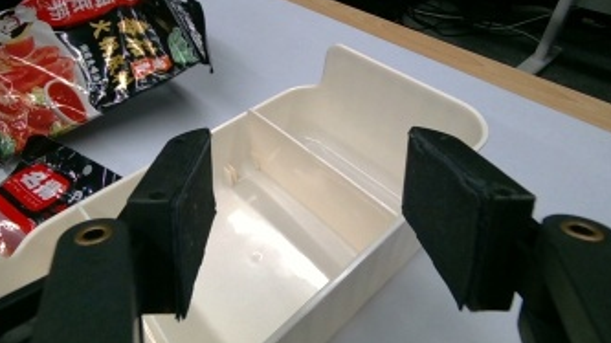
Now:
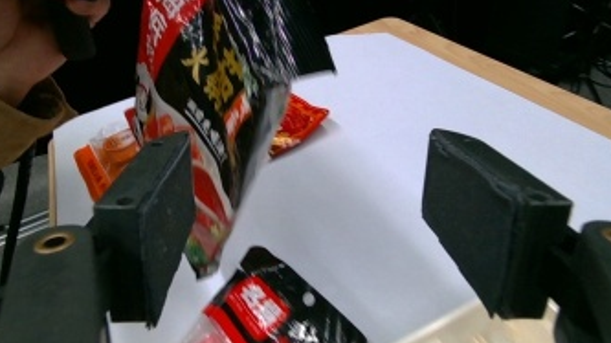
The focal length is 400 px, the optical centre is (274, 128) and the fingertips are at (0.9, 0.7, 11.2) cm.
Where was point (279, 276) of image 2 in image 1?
[60, 157]
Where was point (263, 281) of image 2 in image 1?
[46, 166]
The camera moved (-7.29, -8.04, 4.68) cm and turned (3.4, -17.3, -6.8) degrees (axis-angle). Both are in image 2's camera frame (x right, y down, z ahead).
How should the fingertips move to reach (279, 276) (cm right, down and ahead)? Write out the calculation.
In image 1: (60, 157)
Lens distortion: small
Without the rotation = (60, 157) rotated by (-3.4, 17.3, 6.8) degrees = (194, 161)
Disparity in y = 161 - 276 = -115 px
Pixels from centre = 161 - 128 = 33 px
Depth = (focal length * move down - pixels from centre * move ahead) / disparity = (400 * (-8.04) - 33 * 4.68) / (-115) = (-3216 - 154.44) / (-115) = -3370.44 / (-115) = 29.3 cm
Right of the camera = (x - centre x) * depth / focal length = (279 - 274) * 29.3 / 400 = 0.4 cm
Down from the camera = (y - centre y) * depth / focal length = (276 - 128) * 29.3 / 400 = 10.8 cm
From the fingertips = (right, down, depth) - fingertips = (0.4, 10.8, 29.3) - (0.9, 0.7, 11.2) = (-0.5, 10.1, 18.1) cm
Between the fingers? no
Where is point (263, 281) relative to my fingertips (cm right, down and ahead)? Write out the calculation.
In image 1: (46, 166)
Lens distortion: small
Without the rotation = (46, 166) rotated by (-3.4, 17.3, 6.8) degrees = (181, 167)
Disparity in y = 167 - 281 = -114 px
Pixels from centre = 167 - 128 = 39 px
Depth = (focal length * move down - pixels from centre * move ahead) / disparity = (400 * (-8.04) - 39 * 4.68) / (-114) = (-3216 - 182.52) / (-114) = -3398.52 / (-114) = 29.8 cm
Right of the camera = (x - centre x) * depth / focal length = (263 - 274) * 29.8 / 400 = -0.8 cm
Down from the camera = (y - centre y) * depth / focal length = (281 - 128) * 29.8 / 400 = 11.4 cm
From the fingertips = (right, down, depth) - fingertips = (-0.8, 11.4, 29.8) - (0.9, 0.7, 11.2) = (-1.7, 10.7, 18.6) cm
Between the fingers? no
